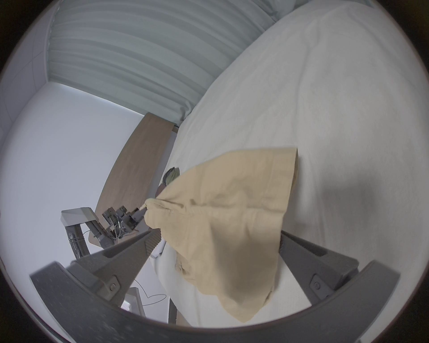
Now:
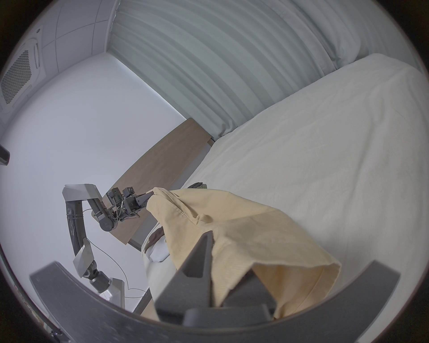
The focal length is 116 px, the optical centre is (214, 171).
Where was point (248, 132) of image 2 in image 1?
[204, 105]
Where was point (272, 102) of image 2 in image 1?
[221, 70]
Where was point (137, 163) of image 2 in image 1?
[111, 175]
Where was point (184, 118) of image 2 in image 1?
[142, 115]
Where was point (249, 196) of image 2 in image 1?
[210, 157]
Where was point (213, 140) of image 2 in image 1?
[177, 126]
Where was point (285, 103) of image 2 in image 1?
[231, 67]
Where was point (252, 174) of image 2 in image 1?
[210, 138]
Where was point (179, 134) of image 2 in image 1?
[142, 132]
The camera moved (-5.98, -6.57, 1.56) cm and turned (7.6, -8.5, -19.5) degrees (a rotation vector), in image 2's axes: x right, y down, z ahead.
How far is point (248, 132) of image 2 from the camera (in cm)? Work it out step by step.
Same point in image 1: (204, 105)
Lens distortion: too large to triangulate
Estimated depth ~ 82.1 cm
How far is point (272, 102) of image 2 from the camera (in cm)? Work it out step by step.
Same point in image 1: (221, 70)
Lens distortion: too large to triangulate
Estimated depth ~ 88.2 cm
